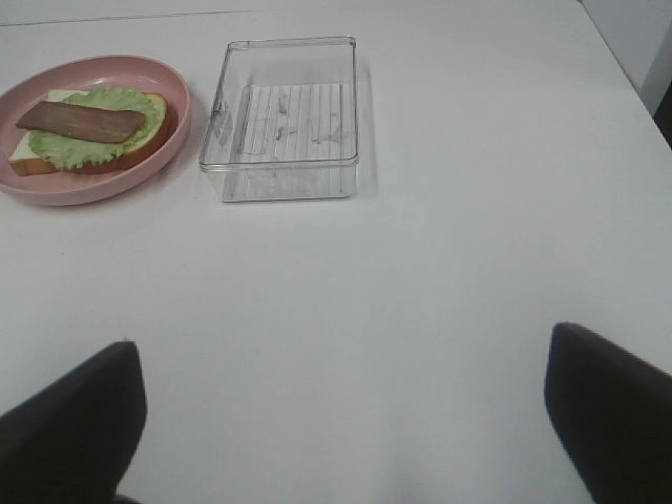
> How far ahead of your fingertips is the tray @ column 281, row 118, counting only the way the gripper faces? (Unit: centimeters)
43.9 centimeters or so.
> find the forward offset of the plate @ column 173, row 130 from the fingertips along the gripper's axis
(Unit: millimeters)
Still 416 millimeters.
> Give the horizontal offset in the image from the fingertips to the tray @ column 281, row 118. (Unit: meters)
0.046 meters to the left, more or less.
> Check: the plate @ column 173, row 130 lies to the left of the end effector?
Yes
